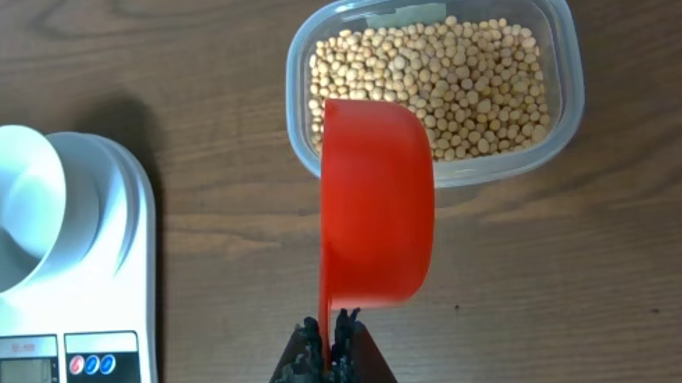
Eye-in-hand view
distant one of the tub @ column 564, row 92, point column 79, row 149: Point column 79, row 149
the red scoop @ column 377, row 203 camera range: 94 millimetres
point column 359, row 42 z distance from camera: 287 millimetres
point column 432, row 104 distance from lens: 269 millimetres
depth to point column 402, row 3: 273 millimetres
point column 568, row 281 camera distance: 284 millimetres
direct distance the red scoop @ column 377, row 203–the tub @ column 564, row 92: 190 millimetres
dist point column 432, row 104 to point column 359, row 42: 63 millimetres
